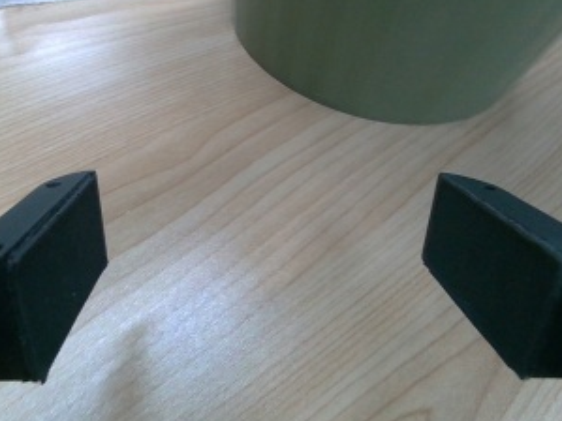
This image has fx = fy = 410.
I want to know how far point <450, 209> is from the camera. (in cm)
~9.9 centimeters
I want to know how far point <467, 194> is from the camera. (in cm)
~9.3 centimeters
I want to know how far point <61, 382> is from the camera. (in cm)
~11.3 centimeters
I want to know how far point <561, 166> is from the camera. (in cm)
~20.0 centimeters
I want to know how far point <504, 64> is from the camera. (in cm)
~18.0 centimeters
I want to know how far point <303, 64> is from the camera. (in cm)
~18.8 centimeters
